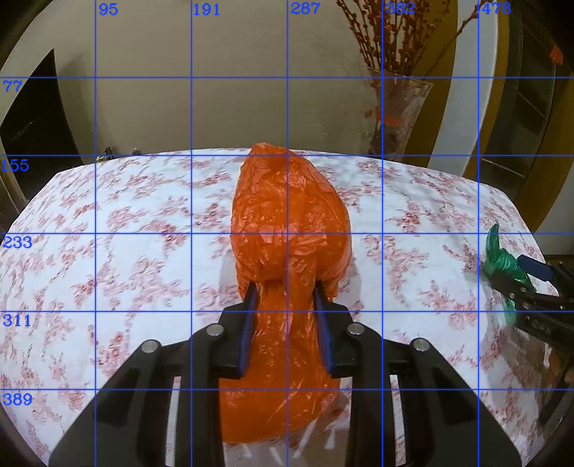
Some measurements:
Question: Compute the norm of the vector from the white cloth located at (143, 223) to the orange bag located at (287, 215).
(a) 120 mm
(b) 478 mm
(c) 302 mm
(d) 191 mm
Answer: d

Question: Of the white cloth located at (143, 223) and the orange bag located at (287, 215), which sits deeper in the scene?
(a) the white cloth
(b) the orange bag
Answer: a

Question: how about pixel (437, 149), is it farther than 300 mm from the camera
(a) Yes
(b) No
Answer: a

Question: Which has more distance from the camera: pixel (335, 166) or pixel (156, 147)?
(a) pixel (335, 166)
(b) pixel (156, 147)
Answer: b

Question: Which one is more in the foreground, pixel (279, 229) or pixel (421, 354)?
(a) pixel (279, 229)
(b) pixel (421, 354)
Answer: b

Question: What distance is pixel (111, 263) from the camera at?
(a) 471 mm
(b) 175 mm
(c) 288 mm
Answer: b

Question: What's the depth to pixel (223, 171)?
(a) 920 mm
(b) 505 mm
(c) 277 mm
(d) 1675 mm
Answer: c

